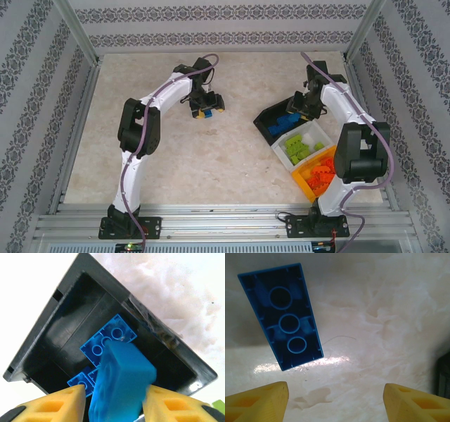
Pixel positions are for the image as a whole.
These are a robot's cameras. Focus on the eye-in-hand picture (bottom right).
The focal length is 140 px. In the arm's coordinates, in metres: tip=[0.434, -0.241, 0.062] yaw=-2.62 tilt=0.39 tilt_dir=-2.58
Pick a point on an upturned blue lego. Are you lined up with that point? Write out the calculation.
Upturned blue lego: at (281, 316)
Spot straight below the gripper: (319, 356)
Error right in the image: about -0.027 m
Error up in the image: about 0.047 m
Image right, in the arm's axes = (cos(yaw), sin(yaw)) = (cos(-2.62), sin(-2.62)) = (-0.867, -0.498)
Image up, in the arm's axes = (-sin(yaw), cos(yaw)) = (0.498, -0.867)
Move = error right * image right + error up * image up = -0.027 * (-0.867, -0.498) + 0.047 * (0.498, -0.867) = (0.047, -0.027) m
Goal = tip + move = (0.434, -0.241) + (0.047, -0.027) = (0.481, -0.268) m
Distance to move = sqrt(0.047^2 + (-0.027)^2) = 0.054 m
Lined up (within 0.02 m)? 0.054 >= 0.02, so no
